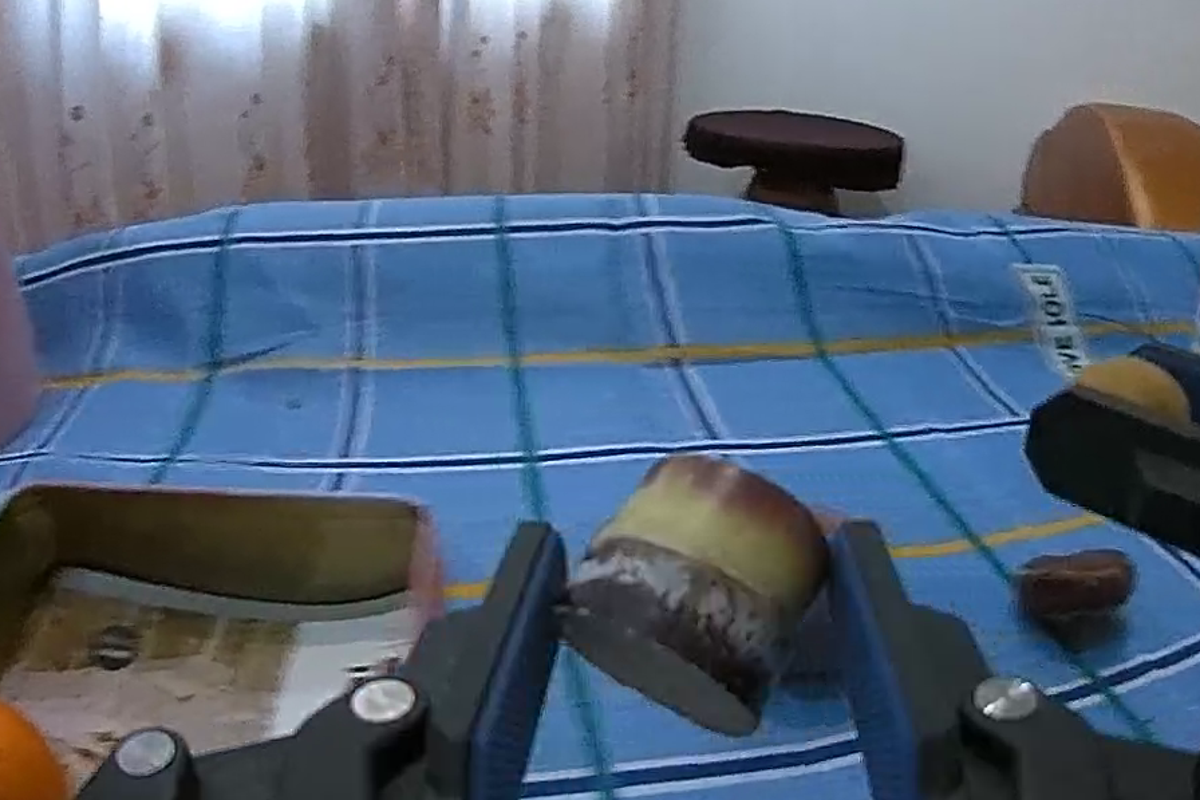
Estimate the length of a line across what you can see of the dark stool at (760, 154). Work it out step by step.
Actual size ≈ 57.7 cm
Edges: (684, 144), (900, 175)
Size in the image = √((900 − 684)² + (175 − 144)²) = 218 px
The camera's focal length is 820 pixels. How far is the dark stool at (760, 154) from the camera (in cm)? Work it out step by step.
Distance from the camera = focal length × actual size / size in the image = 820 × 57.7 / 218 = 217.0 cm
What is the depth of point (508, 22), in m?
1.712
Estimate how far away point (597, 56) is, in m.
2.093
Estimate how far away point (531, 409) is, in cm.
35.7
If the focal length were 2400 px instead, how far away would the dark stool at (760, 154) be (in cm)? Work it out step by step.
Distance from the camera = focal length × actual size / size in the image = 2400 × 57.7 / 218 = 635.2 cm
